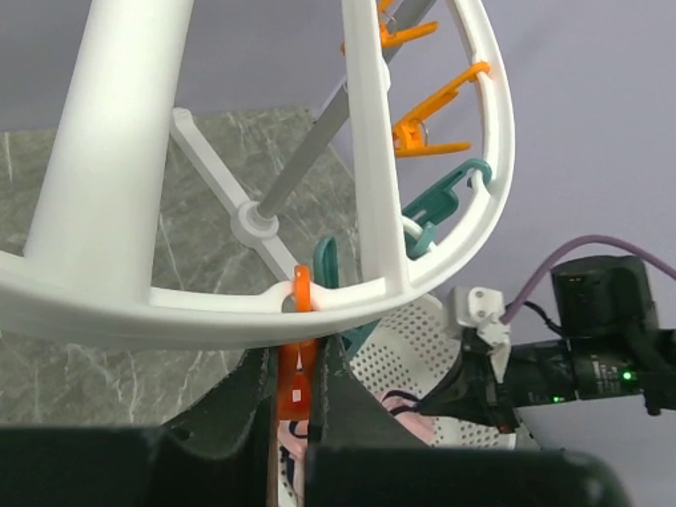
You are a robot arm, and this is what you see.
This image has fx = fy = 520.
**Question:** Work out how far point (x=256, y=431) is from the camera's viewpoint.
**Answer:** 7.5 cm

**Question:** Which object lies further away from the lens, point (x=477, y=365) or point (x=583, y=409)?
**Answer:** Point (x=583, y=409)

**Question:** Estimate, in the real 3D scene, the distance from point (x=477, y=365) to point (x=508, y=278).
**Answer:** 38.3 cm

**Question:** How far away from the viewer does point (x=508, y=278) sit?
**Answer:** 80.7 cm

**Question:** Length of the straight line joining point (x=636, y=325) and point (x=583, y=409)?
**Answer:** 43.3 cm

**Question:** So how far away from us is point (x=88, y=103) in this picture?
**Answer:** 12.2 cm

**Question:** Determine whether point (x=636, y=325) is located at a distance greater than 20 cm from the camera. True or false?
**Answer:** True

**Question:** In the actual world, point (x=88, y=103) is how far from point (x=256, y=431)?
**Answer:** 9.0 cm

